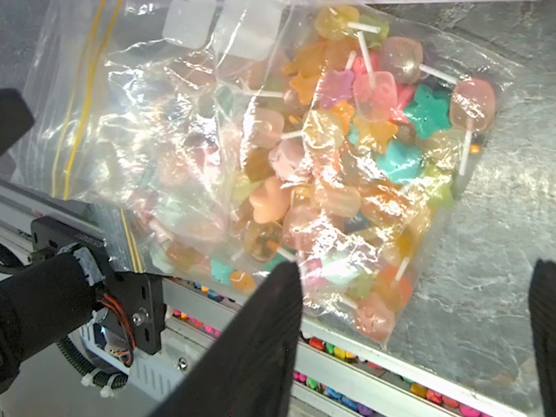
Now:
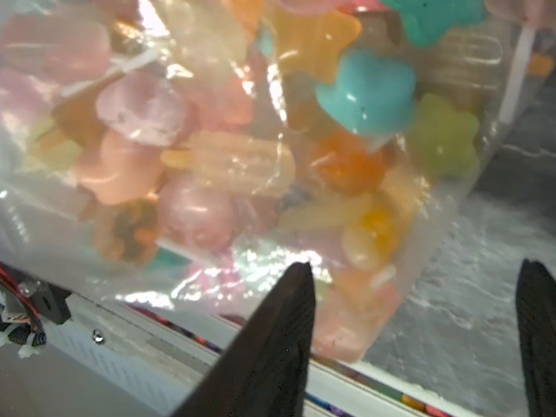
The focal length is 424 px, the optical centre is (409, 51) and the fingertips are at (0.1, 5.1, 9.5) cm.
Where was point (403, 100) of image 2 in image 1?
[415, 165]
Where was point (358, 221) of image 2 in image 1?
[391, 233]
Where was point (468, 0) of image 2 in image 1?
[443, 119]
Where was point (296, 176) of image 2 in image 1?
[361, 205]
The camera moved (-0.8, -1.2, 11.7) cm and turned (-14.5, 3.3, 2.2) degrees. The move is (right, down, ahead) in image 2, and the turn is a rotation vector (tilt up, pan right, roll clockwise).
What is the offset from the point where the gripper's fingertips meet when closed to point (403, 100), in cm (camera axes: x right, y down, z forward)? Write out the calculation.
Same point in image 1: (415, 165)
Lens distortion: small, but non-square pixels can throw off triangulation
Estimated depth ≈ 9.8 cm
Right of the camera = (x - centre x) · depth / focal length = (403 - 409) · 9.8 / 424 = -0.1 cm
Down from the camera = (y - centre y) · depth / focal length = (100 - 51) · 9.8 / 424 = 1.1 cm
From the fingertips = (right, down, depth) - fingertips = (-0.1, 1.1, 9.8) - (0.1, 5.1, 9.5) = (-0.2, -4.0, 0.3) cm
Between the fingers? no
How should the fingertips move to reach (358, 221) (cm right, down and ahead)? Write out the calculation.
Same point in image 1: (391, 233)
Lens distortion: small, but non-square pixels can throw off triangulation
Estimated depth ≈ 11.1 cm
Right of the camera ≈ -1.3 cm
Down from the camera ≈ 4.2 cm
From the fingertips = (right, down, depth) - fingertips = (-1.3, 4.2, 11.1) - (0.1, 5.1, 9.5) = (-1.4, -0.9, 1.6) cm
Between the fingers? no
